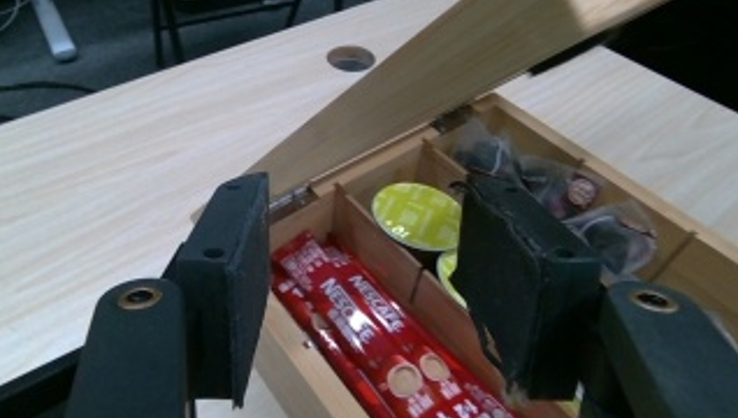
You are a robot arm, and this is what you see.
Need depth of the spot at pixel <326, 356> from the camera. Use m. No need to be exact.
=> About 0.25 metres from the camera.
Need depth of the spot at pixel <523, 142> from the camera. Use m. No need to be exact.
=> About 0.35 metres from the camera.
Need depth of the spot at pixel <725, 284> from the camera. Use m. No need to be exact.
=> About 0.29 metres from the camera.
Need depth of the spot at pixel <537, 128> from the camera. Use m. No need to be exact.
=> About 0.34 metres from the camera.
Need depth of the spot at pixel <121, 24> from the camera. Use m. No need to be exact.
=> About 1.67 metres from the camera.
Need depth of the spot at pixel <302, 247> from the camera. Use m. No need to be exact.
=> About 0.28 metres from the camera.
